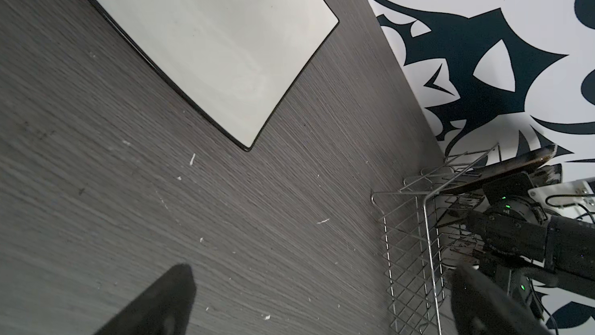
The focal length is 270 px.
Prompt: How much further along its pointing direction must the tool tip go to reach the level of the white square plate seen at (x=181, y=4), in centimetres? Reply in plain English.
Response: Counting only the direction the gripper points, the white square plate seen at (x=181, y=4) is ahead of the jaw tips by 19.3 cm.

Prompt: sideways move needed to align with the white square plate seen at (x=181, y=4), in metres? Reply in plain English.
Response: The lateral move that lines the hand up with the white square plate seen at (x=181, y=4) is 0.116 m left.

